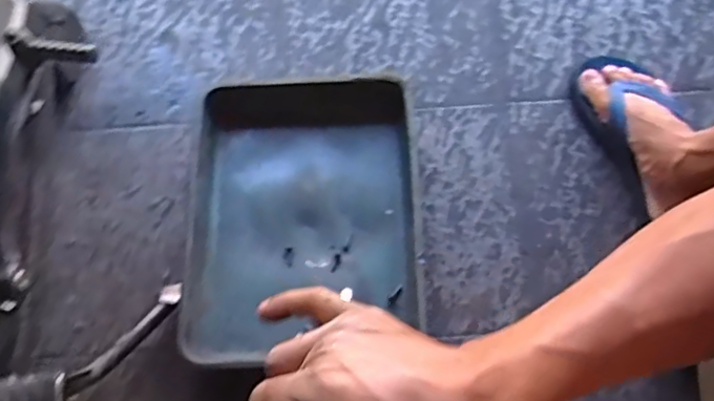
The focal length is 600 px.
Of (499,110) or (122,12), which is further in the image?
(122,12)

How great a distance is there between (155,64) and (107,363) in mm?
415

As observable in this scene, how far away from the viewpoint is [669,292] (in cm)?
31.0

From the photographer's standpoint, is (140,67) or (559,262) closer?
(559,262)

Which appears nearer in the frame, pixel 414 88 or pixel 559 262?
pixel 559 262

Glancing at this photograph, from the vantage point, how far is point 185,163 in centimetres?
76.7

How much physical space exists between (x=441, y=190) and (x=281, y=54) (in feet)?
0.948

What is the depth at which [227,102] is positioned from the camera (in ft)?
2.531

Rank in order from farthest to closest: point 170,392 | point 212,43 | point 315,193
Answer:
point 212,43 > point 315,193 > point 170,392

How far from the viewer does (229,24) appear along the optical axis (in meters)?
0.850

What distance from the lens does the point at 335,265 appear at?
714 millimetres

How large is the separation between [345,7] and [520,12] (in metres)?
0.242

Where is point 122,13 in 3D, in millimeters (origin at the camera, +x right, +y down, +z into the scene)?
(-338, -270, 870)

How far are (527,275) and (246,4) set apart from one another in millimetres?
537

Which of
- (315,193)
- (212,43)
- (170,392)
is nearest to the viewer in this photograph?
(170,392)

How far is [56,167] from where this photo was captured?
78.2 cm

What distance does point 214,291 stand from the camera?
2.335ft

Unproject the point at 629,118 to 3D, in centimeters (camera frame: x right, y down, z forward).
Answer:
(32.0, -9.7, 70.8)

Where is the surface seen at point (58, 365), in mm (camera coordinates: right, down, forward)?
(-348, 192, 702)

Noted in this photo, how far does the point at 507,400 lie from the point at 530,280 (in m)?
0.434

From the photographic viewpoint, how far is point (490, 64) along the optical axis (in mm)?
808

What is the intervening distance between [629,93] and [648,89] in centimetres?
2.9

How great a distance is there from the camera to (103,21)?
34.16 inches
